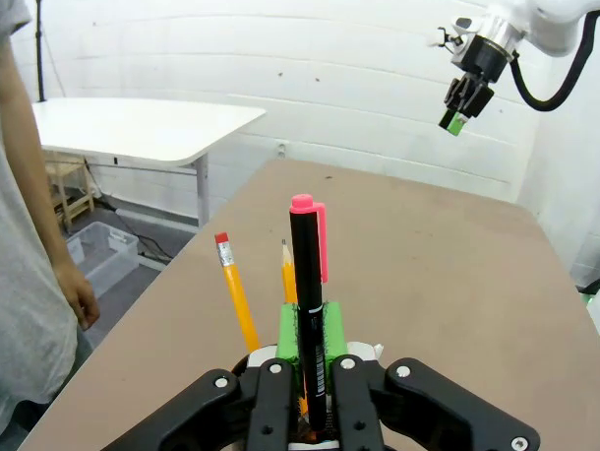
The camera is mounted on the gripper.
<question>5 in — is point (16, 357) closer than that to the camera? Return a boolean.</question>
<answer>false</answer>
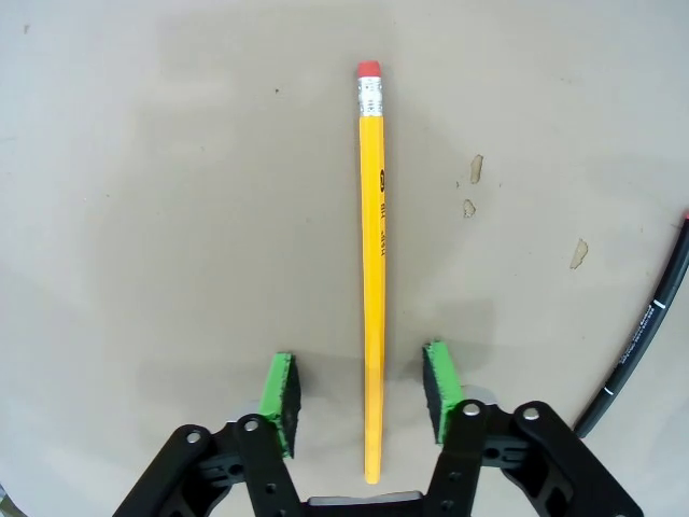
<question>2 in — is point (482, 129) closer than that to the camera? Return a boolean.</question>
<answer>false</answer>
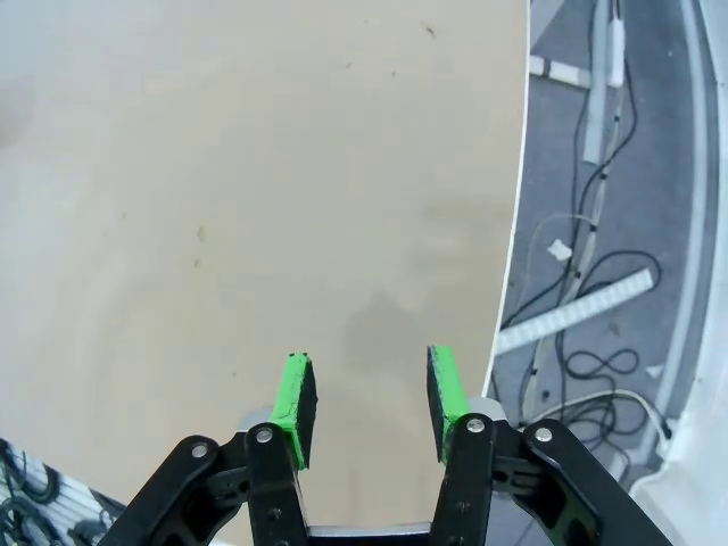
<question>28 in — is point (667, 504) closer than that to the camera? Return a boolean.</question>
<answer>false</answer>
